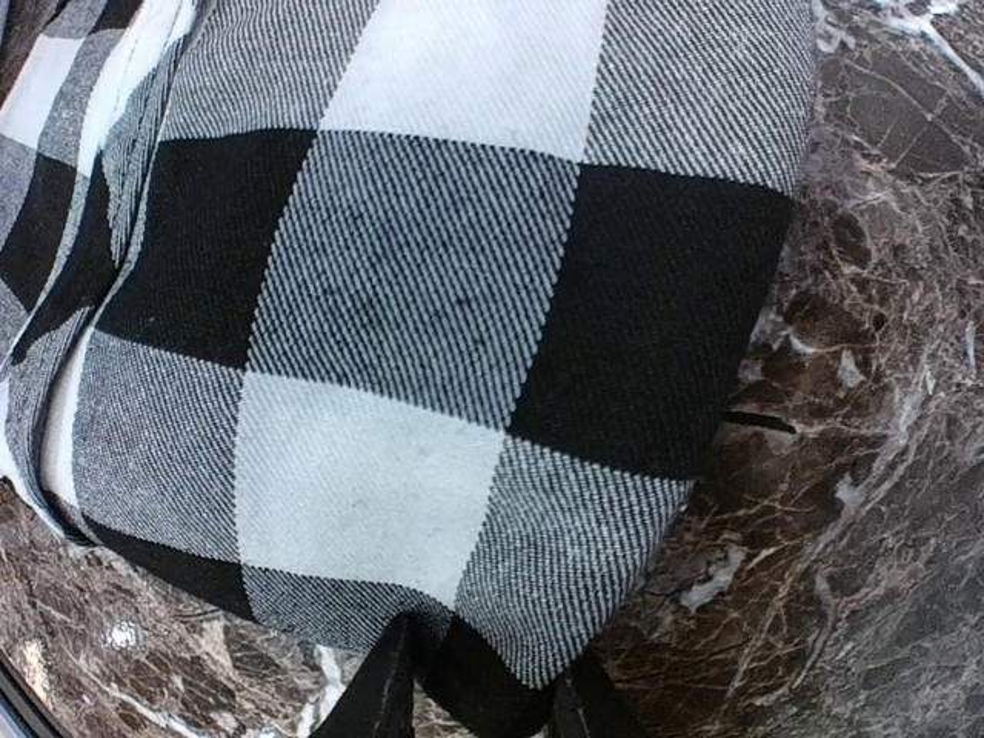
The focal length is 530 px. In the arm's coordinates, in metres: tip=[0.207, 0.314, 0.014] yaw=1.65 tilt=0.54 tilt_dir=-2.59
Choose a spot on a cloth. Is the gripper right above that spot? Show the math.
Cloth: pixel (385, 288)
Going straight down, the gripper lands at: (479, 637)
Offset right in the image: about -0.005 m
Offset up in the image: about 0.063 m
Image right, in the arm's axes = (cos(yaw), sin(yaw)) = (cos(1.65), sin(1.65)) = (-0.079, 0.997)
Image up, in the arm's axes = (-sin(yaw), cos(yaw)) = (-0.997, -0.079)
Move = offset right * image right + offset up * image up = -0.005 * (-0.079, 0.997) + 0.063 * (-0.997, -0.079) = (-0.062, -0.010) m
Target = tip + move = (0.207, 0.314) + (-0.062, -0.010) = (0.145, 0.304) m
Distance to move = sqrt((-0.062)^2 + (-0.010)^2) = 0.063 m
Lined up (within 0.02 m)? 0.063 >= 0.02, so no
